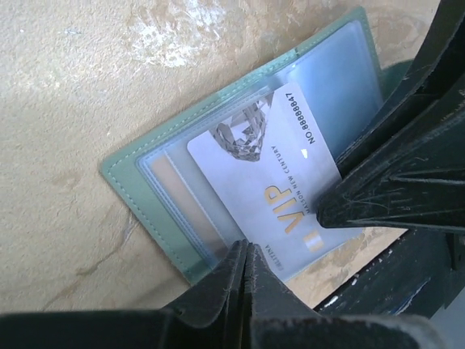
1. Would shoving the card holder at 155,174 leftward bring it closer to the middle of the picture?
A) no
B) yes
A
2. If the camera were level and pointing due north, would the card holder at 155,174 be toward the east or west?
A) west
B) east
A
